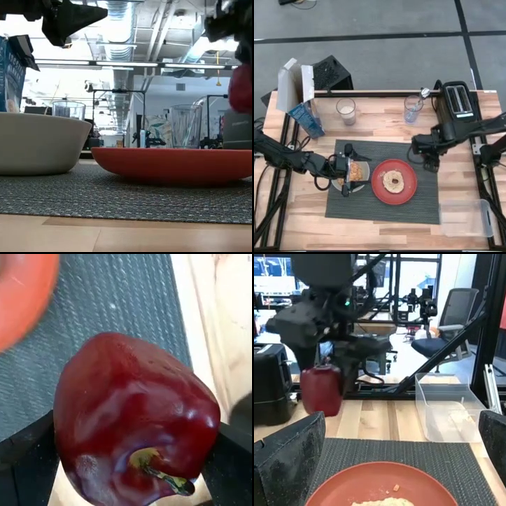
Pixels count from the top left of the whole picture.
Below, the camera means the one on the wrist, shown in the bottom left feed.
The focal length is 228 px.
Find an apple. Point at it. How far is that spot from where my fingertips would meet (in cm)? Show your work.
Where the fingertips would meet: pixel (129, 420), depth ≈ 10.9 cm
Apple: pixel (135, 422), depth ≈ 7.1 cm
Ahead = object depth - fingertip depth = 7.1 - 10.9 = -3.8 cm
Right of the fingertips ≈ -0.2 cm
Down from the fingertips ≈ -0.6 cm
Distance = √(ahead² + right² + down²) = √((-3.8)² + (-0.2)² + (-0.6)²) = 3.9 cm
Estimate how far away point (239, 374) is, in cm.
25.4
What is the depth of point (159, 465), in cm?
7.8
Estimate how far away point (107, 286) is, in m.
0.215
